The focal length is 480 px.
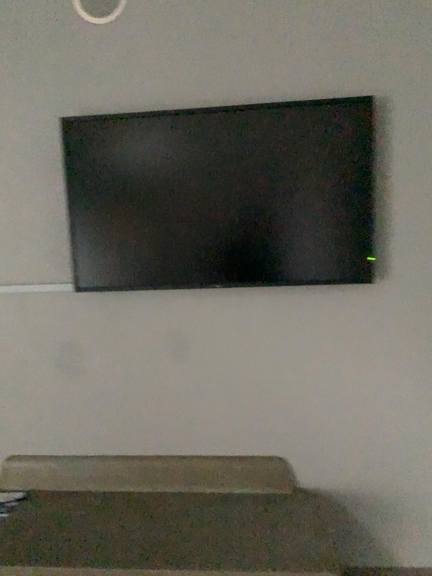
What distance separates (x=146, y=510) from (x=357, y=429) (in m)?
0.98

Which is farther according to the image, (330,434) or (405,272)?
(330,434)

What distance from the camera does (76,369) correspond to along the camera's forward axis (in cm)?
222

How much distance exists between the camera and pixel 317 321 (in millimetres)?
2061

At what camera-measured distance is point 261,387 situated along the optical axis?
2.13m

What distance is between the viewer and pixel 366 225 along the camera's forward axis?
1914 millimetres

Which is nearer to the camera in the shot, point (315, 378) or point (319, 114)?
point (319, 114)

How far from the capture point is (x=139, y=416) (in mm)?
2213

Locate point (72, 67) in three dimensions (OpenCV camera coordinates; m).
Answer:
(-0.61, -0.91, 2.04)

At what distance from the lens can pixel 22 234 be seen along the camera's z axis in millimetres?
2172

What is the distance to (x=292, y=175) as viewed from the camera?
1909 millimetres

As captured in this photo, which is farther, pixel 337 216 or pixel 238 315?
pixel 238 315

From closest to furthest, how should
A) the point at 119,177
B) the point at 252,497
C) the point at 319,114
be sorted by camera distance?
the point at 319,114
the point at 119,177
the point at 252,497

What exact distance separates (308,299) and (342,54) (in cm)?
100

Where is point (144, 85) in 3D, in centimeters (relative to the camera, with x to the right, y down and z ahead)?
(-30, -83, 202)

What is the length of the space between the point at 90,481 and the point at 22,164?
148 cm

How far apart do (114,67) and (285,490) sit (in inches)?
78.1

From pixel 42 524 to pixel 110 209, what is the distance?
4.38 ft

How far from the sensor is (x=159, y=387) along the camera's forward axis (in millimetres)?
2184

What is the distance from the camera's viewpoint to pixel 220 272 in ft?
6.52

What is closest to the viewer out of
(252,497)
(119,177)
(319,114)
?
(319,114)

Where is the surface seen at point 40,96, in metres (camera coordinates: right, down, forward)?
(-0.76, -0.80, 2.08)

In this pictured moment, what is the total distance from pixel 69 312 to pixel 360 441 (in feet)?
4.65
